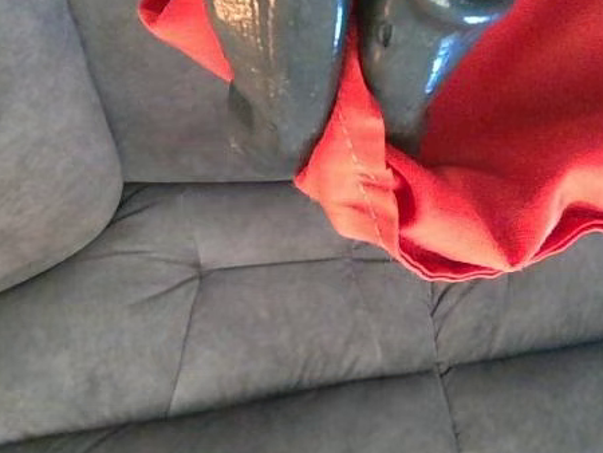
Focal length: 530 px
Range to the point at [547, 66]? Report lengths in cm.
Approximately 10.6 cm
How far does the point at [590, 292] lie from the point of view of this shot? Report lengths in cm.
Approximately 91.1 cm
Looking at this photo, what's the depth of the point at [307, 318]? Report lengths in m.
Approximately 0.806 m
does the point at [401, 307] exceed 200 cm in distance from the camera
No
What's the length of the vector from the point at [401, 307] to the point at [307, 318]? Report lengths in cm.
Approximately 16.2 cm
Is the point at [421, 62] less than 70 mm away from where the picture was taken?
Yes
